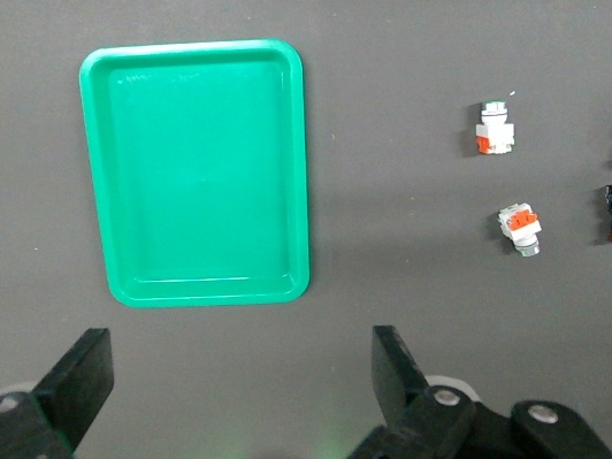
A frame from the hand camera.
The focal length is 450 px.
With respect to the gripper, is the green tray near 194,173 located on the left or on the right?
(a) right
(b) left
(b) left
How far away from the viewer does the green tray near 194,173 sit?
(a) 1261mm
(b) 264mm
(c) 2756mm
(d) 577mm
(d) 577mm
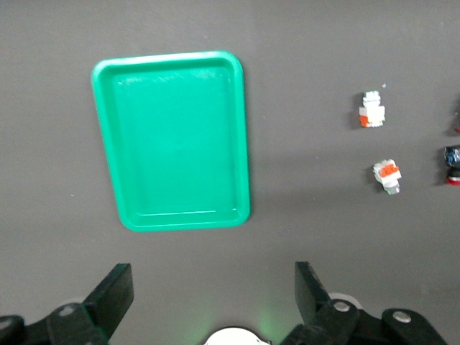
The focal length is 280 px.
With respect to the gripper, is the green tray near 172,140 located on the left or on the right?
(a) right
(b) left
(b) left
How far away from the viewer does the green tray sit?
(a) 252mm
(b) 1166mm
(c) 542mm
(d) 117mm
(c) 542mm
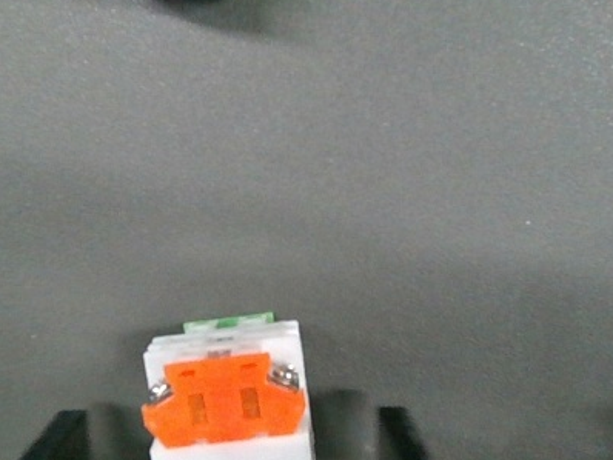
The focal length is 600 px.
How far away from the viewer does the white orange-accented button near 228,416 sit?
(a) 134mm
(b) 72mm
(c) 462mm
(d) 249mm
(a) 134mm
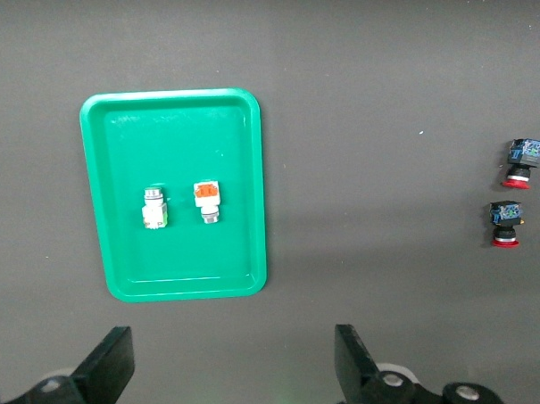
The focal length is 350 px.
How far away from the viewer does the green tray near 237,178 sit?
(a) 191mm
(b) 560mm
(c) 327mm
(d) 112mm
(b) 560mm
